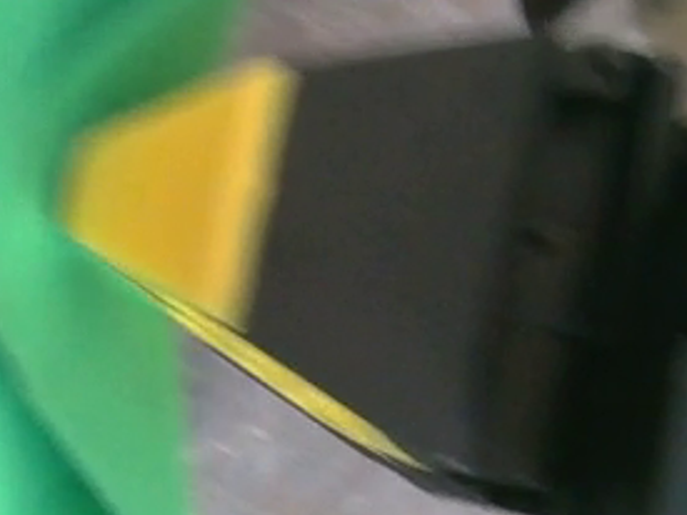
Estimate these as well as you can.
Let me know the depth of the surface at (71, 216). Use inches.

5.7

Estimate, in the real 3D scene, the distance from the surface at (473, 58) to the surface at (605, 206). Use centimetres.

2.7

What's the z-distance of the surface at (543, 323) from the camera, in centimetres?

13.5

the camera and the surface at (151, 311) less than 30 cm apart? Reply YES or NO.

YES

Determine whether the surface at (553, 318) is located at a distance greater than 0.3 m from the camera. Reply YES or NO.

NO

